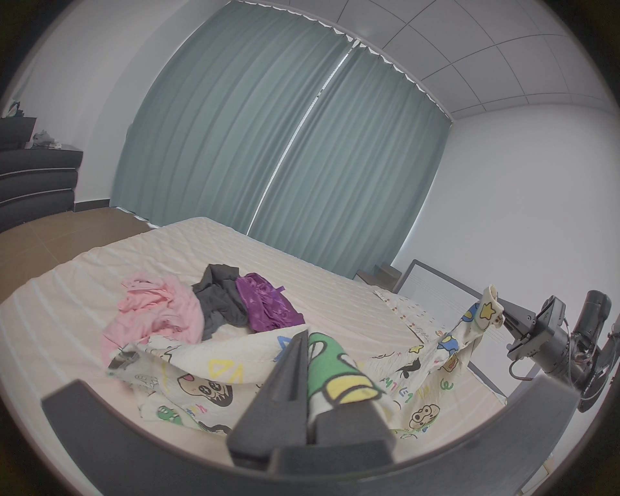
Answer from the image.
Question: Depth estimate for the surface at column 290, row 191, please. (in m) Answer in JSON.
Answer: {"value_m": 1.45}

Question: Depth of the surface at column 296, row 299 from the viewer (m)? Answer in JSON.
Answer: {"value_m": 0.70}

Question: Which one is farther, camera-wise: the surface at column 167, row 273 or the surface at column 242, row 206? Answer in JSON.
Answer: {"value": "surface at column 242, row 206"}

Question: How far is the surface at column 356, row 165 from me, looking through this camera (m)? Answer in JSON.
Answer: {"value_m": 1.48}

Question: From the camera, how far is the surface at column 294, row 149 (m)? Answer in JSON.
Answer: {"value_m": 1.34}

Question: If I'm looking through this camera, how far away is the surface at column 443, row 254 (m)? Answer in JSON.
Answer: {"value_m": 1.30}

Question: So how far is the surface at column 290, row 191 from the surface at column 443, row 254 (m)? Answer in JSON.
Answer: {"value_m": 1.54}

